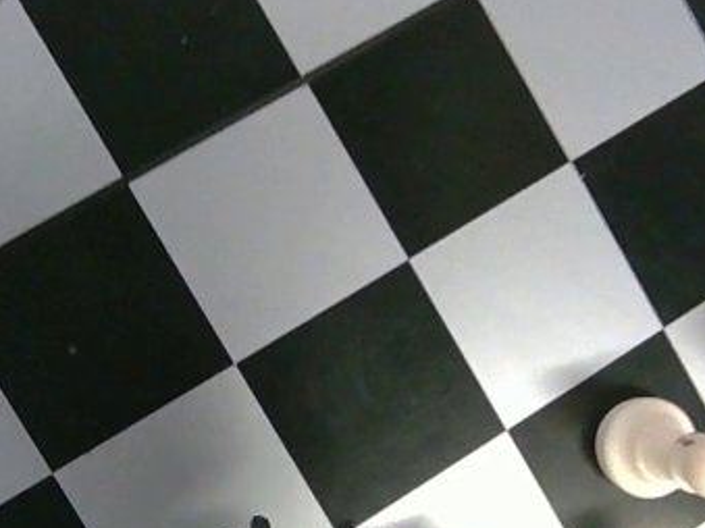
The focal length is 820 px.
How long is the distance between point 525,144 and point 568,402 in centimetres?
4.2

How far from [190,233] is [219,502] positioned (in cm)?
4.1

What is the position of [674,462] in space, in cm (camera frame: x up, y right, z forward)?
(-2.9, 4.6, 11.8)

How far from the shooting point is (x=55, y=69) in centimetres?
12.0

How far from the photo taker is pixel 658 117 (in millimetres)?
139

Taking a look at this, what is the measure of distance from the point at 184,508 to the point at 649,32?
10.8 cm

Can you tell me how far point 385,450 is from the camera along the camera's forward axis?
0.127 m

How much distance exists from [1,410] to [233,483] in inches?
1.43

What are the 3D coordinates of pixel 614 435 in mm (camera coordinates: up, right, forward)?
(-27, 41, 130)

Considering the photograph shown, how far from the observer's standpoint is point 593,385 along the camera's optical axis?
0.134 m

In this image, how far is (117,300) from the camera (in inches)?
4.73

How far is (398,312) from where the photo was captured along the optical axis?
128 mm

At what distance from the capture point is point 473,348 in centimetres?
13.0

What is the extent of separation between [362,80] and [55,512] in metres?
0.081

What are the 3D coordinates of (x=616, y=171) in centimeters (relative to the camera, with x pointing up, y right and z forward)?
(1.5, 4.3, 13.7)

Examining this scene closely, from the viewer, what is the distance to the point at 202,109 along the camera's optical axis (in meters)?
0.124

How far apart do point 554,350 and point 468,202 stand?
0.027 meters

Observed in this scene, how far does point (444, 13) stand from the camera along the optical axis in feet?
0.434
